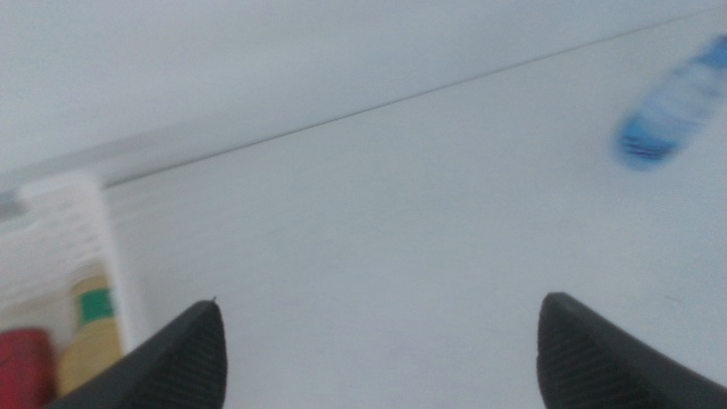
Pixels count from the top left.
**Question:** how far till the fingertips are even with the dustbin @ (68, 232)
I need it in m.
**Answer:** approximately 0.288 m

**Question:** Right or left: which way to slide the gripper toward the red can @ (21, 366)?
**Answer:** left

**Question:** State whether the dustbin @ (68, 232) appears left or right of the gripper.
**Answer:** left

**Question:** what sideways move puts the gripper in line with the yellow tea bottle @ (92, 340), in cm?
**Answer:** 21.8 cm to the left

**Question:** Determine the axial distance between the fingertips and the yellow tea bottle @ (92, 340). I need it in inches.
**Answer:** approximately 9.5 in

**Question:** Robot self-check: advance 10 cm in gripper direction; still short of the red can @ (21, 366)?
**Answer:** yes

